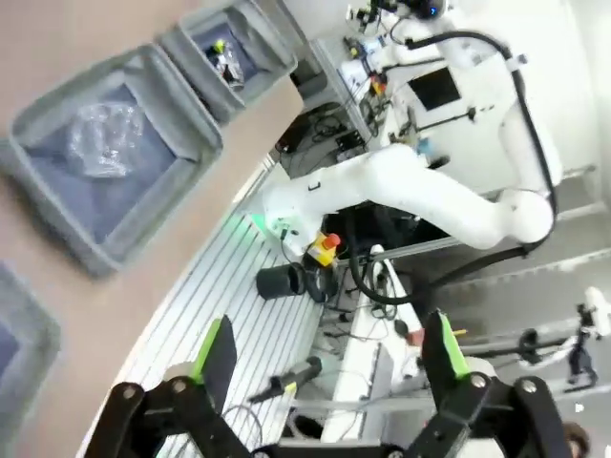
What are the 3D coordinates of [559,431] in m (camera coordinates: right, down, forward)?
(0.068, 0.054, 0.065)

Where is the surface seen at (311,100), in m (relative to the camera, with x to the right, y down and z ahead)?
(0.012, -0.724, 1.805)

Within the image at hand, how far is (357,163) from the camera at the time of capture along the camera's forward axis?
31.08 inches

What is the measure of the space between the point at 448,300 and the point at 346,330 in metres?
2.037

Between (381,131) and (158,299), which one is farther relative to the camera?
(381,131)

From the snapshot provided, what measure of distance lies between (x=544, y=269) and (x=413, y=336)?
186.4 cm

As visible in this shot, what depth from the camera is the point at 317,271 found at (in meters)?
1.038

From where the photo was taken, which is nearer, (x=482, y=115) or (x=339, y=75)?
(x=339, y=75)

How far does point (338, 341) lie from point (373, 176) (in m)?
0.510

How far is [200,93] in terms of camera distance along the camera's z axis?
0.562 m

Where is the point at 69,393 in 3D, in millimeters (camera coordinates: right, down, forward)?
(-280, 187, 303)

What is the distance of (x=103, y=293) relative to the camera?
0.381m

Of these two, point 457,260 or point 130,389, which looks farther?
point 457,260

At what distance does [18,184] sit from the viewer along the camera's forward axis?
0.921 feet

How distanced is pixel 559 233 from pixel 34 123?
3.371 meters

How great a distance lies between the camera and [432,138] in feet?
10.558

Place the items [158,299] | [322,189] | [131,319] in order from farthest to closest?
[322,189]
[158,299]
[131,319]

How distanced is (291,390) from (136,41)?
0.847 m

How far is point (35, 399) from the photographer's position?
212 millimetres

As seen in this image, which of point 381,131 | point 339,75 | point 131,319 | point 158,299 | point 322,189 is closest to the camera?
point 131,319

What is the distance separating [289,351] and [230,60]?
0.720 m

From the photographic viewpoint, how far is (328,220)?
2.649 meters

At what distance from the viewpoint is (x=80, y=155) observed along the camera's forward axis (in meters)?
0.377
